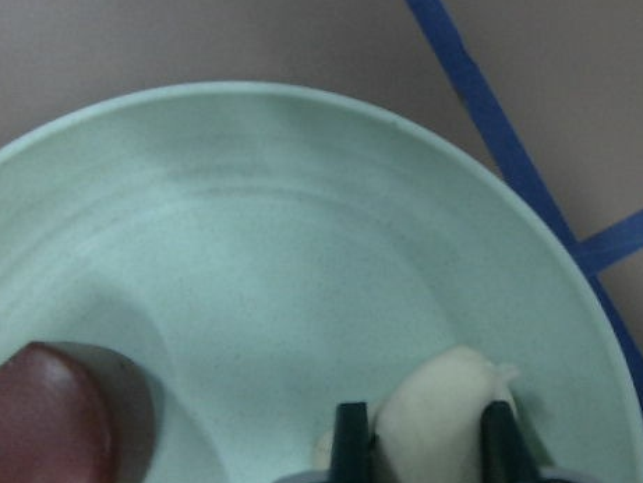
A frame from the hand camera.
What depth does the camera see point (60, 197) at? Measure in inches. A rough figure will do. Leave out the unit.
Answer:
7
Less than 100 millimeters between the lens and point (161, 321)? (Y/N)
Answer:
N
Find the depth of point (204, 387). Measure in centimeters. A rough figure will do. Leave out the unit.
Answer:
18
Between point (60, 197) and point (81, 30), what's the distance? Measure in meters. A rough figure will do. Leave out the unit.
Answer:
0.06
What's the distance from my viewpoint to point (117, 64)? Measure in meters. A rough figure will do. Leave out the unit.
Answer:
0.20
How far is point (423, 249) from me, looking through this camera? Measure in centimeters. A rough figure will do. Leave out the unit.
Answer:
18
